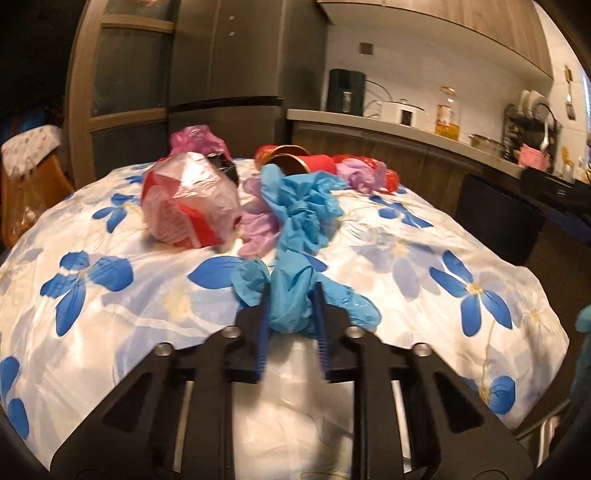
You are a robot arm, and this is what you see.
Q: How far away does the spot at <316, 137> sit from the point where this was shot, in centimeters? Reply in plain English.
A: The range from the camera to the spot at <316, 137> is 95.2 centimeters.
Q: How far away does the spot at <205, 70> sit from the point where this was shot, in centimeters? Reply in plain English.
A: The range from the camera to the spot at <205, 70> is 82.9 centimeters.
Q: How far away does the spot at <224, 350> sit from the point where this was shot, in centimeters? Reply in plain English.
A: The range from the camera to the spot at <224, 350> is 6.7 centimeters.
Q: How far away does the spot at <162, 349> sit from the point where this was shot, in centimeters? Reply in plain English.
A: The range from the camera to the spot at <162, 349> is 6.3 centimeters.
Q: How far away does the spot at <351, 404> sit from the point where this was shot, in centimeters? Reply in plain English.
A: The range from the camera to the spot at <351, 404> is 8.7 centimeters.
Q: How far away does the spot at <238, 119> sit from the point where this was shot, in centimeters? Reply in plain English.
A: The range from the camera to the spot at <238, 119> is 90.0 centimeters.
